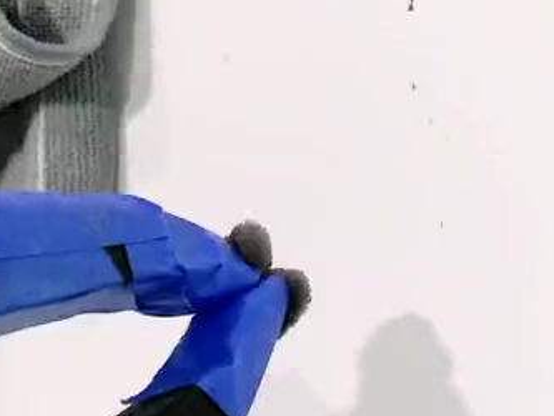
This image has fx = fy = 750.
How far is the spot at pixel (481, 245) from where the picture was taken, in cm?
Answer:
18.9
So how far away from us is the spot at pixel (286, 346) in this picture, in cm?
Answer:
21.9
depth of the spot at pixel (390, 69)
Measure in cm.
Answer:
20.4
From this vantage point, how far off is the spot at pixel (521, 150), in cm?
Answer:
18.4
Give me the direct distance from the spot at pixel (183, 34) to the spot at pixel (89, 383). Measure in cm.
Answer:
11.8
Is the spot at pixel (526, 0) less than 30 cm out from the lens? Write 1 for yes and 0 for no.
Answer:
1
